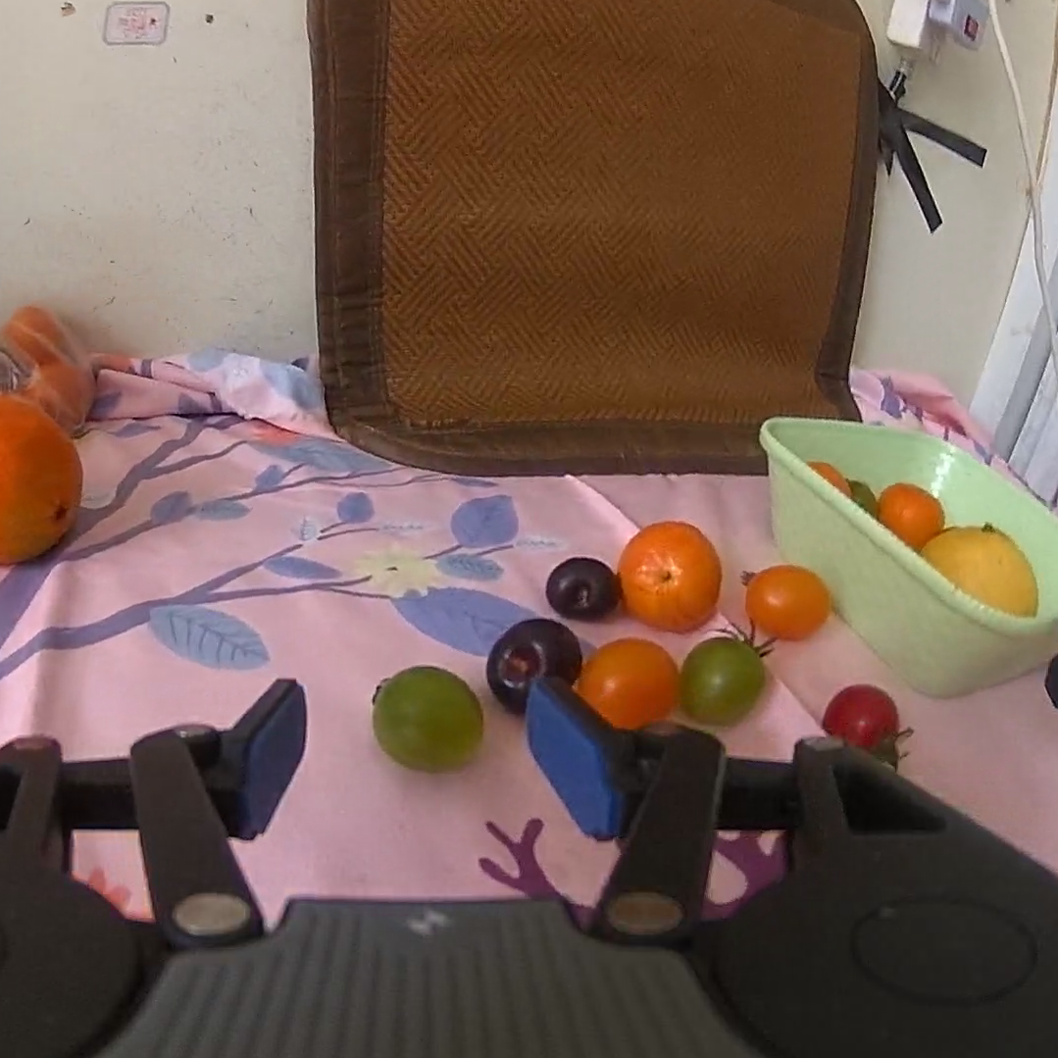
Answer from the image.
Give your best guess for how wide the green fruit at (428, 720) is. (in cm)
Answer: 2.9 centimeters
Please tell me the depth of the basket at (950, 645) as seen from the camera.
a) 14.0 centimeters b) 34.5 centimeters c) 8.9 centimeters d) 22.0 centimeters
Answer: d
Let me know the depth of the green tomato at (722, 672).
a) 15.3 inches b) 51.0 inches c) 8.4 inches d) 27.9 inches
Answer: c
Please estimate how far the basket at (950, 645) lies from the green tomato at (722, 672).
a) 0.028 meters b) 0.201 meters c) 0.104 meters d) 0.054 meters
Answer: c
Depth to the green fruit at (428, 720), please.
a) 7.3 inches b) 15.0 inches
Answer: a
